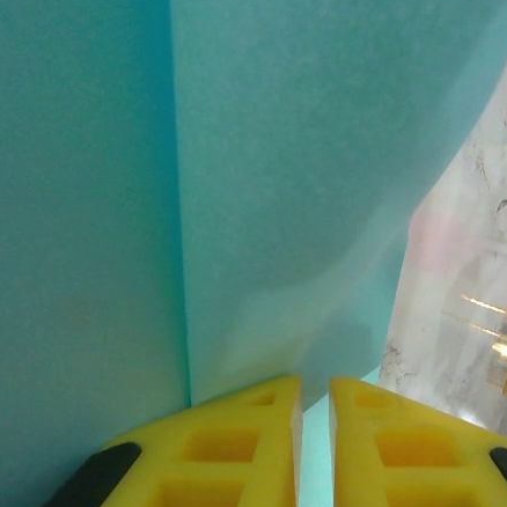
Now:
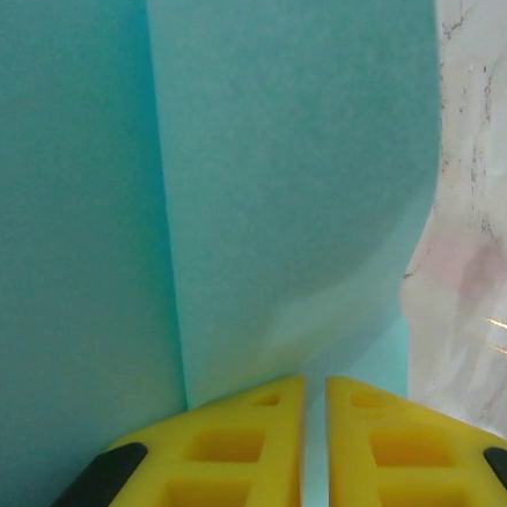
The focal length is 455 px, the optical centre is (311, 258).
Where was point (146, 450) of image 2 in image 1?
on the gripper
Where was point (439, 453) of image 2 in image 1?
on the gripper
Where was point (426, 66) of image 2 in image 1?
out of view
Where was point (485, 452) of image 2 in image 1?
on the gripper
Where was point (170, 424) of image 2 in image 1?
on the gripper
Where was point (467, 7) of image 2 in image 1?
out of view
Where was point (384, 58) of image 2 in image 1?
out of view
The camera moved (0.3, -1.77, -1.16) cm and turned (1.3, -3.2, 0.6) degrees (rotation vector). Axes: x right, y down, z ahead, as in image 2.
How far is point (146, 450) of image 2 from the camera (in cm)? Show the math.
In image 1: it moves with the camera, so can't triangulate
Estimated depth ≈ 6.2 cm
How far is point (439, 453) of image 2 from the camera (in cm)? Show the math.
In image 1: it moves with the camera, so can't triangulate
Estimated depth ≈ 6.6 cm
